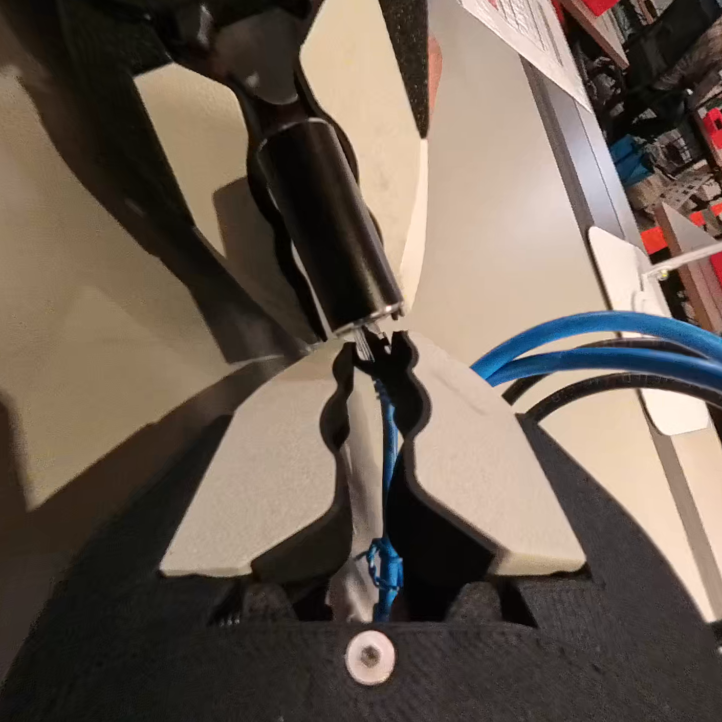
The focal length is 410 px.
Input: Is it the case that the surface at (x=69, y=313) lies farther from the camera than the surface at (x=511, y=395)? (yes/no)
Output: No.
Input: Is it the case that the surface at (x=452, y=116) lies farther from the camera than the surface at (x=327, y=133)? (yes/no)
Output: Yes.
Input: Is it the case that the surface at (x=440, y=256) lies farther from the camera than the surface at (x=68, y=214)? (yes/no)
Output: Yes.
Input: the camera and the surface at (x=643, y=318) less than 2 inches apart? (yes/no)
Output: No.
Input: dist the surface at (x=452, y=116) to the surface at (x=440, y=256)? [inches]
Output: 5.9 inches.
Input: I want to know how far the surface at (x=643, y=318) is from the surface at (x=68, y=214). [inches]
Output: 7.3 inches.
